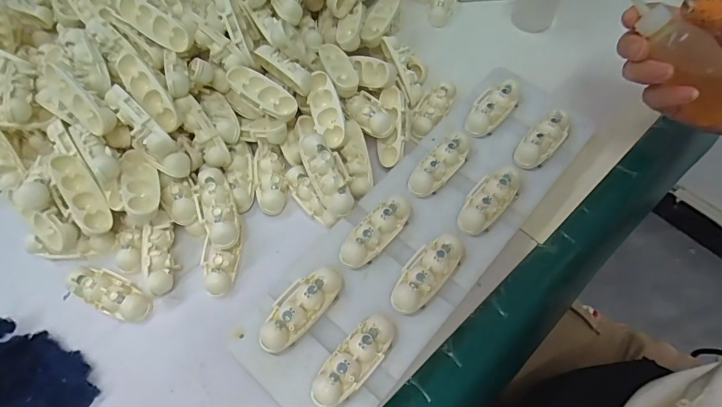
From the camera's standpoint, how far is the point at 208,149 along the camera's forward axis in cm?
32.9

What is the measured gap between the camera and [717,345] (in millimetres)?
1120

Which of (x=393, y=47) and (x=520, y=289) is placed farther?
(x=393, y=47)

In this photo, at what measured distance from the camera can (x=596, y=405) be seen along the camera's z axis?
0.376 metres

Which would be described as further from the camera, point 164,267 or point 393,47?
point 393,47

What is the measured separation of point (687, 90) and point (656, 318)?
1.137 m

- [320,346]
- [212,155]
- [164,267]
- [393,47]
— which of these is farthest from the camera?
[393,47]

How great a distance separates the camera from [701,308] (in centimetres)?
117.2

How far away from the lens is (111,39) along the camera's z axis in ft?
1.149

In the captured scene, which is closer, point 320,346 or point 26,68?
point 320,346

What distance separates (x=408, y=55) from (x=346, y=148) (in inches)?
4.48

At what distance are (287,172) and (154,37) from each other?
14.5cm

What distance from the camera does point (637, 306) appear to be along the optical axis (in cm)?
118.9

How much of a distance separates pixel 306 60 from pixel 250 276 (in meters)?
0.173

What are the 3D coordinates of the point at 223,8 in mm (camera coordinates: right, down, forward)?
(-110, -156, 348)

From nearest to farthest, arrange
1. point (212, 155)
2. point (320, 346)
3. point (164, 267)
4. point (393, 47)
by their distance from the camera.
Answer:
point (320, 346) → point (164, 267) → point (212, 155) → point (393, 47)

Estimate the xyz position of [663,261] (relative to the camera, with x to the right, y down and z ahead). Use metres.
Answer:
(0.843, 0.160, 1.209)

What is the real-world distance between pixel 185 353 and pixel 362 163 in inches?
7.08

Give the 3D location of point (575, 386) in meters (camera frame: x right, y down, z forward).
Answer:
(0.190, 0.162, 0.385)

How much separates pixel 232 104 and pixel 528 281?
0.267 metres

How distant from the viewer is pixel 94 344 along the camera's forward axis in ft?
0.945

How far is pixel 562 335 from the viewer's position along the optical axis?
44.5cm

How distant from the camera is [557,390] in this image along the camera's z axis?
15.27 inches
